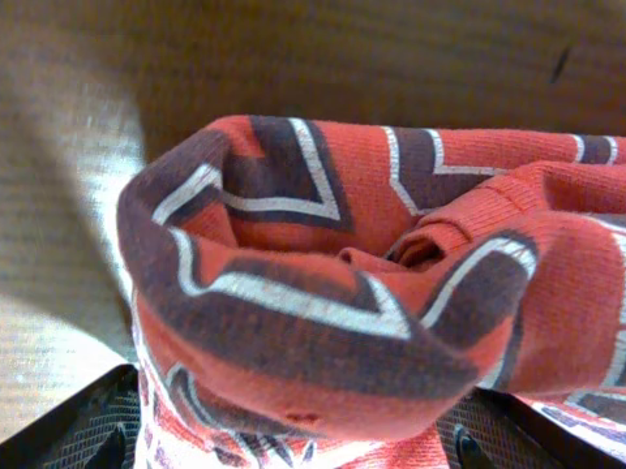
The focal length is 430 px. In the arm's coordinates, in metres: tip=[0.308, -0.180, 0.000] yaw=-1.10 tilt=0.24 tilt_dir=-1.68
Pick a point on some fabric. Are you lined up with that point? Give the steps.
Fabric: pixel (534, 242)
Going straight down, the gripper lands at: (284, 385)
Gap right in the image: about 0.035 m
Gap up in the image: about 0.045 m
Image right, in the arm's axes = (cos(yaw), sin(yaw)) = (cos(-1.10), sin(-1.10)) = (0.454, -0.891)
Image up, in the arm's axes = (-sin(yaw), cos(yaw)) = (0.891, 0.454)
Move = gap right * image right + gap up * image up = 0.035 * (0.454, -0.891) + 0.045 * (0.891, 0.454) = (0.056, -0.011) m
Target = tip + move = (0.308, -0.180) + (0.056, -0.011) = (0.364, -0.191) m
Length of the move = sqrt(0.056^2 + (-0.011)^2) = 0.057 m
Lined up (within 0.02 m)? 0.057 >= 0.02, so no
